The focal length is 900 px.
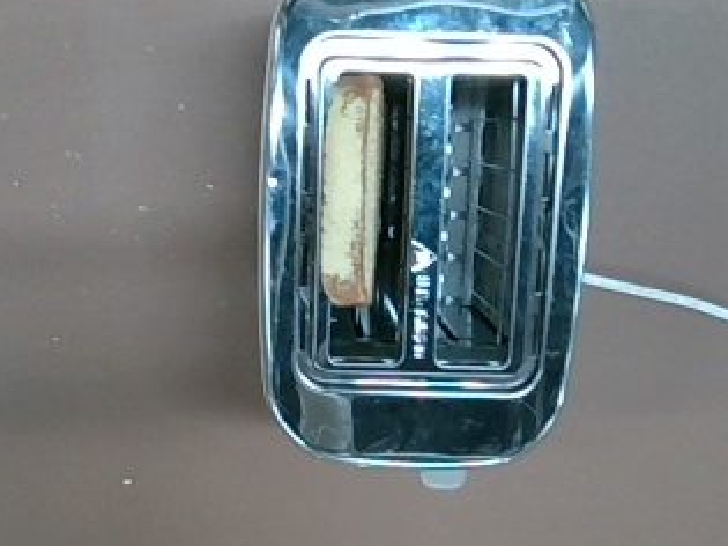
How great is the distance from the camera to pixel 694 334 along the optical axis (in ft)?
2.073

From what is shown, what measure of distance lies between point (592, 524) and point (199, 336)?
1.023 feet

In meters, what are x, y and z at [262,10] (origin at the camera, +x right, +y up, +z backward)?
(-0.066, 0.169, -0.578)

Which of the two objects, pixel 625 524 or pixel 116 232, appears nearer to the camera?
pixel 116 232

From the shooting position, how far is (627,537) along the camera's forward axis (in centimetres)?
65.5

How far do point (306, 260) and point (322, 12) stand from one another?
4.45 inches

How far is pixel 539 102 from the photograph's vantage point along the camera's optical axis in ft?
1.381

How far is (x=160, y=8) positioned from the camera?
22.58 inches

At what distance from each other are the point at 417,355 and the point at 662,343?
264 millimetres

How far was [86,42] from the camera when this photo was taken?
1.883 ft

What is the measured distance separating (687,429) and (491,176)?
0.276m

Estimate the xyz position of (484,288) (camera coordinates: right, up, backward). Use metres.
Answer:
(0.065, -0.009, -0.500)

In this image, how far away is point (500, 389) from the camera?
0.444m

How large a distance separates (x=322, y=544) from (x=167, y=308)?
0.205m

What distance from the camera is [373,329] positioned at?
1.464 feet

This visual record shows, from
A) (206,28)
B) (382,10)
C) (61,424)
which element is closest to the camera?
(382,10)

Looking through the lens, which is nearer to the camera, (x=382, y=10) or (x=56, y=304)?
(x=382, y=10)

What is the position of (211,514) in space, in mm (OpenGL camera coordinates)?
(-111, -174, -634)

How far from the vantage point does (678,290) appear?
0.626m

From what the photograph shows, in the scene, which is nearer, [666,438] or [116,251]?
[116,251]

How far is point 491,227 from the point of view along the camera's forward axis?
1.608 ft

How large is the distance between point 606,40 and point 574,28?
193mm

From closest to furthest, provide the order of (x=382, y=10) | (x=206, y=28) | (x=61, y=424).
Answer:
1. (x=382, y=10)
2. (x=206, y=28)
3. (x=61, y=424)
